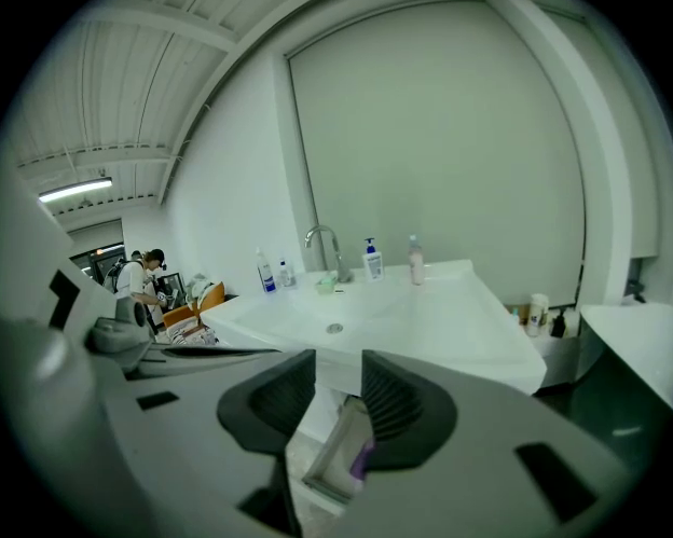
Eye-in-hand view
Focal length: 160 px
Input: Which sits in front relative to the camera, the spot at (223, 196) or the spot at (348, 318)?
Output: spot at (348, 318)
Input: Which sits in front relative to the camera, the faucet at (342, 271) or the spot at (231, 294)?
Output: faucet at (342, 271)
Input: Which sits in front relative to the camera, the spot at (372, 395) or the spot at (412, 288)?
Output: spot at (372, 395)
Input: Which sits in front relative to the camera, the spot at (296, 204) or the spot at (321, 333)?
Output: spot at (321, 333)
